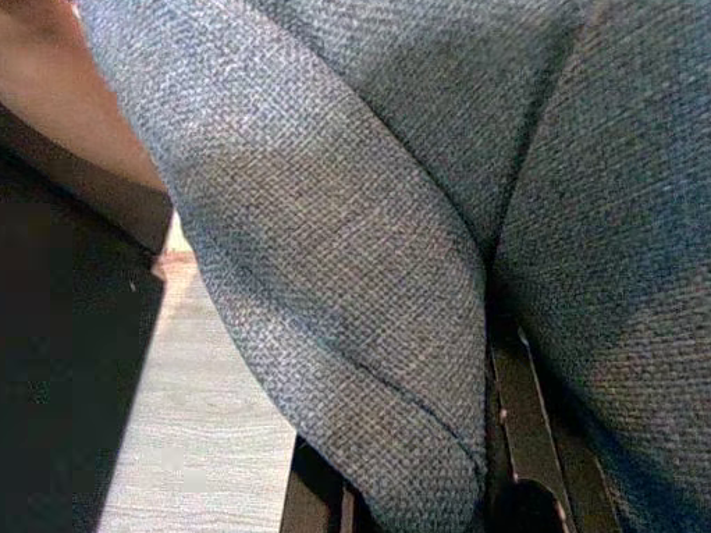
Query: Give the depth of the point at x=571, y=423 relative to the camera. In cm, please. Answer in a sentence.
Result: In camera coordinates, the point at x=571, y=423 has a depth of 7 centimetres.
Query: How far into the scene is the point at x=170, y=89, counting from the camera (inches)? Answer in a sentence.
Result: Seen from the camera, the point at x=170, y=89 lies at a depth of 3 inches.
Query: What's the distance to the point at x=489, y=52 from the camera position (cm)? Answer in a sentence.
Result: From the lens, the point at x=489, y=52 is about 6 centimetres away.
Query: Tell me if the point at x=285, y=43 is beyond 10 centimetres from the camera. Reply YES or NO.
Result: NO
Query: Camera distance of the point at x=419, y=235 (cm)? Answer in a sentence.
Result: The point at x=419, y=235 appears at a camera distance of 7 centimetres.
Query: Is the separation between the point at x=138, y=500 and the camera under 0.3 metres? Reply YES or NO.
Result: NO
